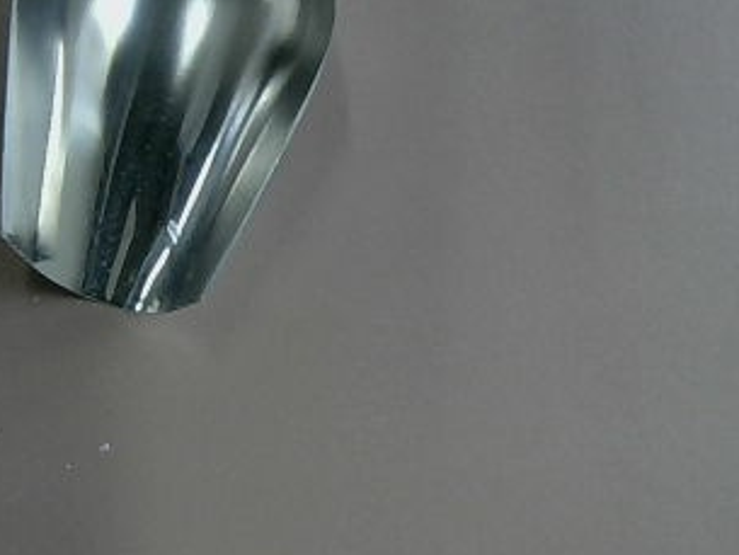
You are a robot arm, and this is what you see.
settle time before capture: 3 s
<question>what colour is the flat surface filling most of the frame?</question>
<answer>brownish grey</answer>
<question>What's the depth of the metal scoop at x=168, y=90 in this frame? Measure in centimeters. Just the number.</question>
<answer>36</answer>
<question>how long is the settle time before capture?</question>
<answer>3 s</answer>
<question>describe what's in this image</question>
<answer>A shiny, curved metal piece like a scoop comes in from the top left over a plain, brownish-grey surface with a couple of tiny pale specks at lower left.</answer>
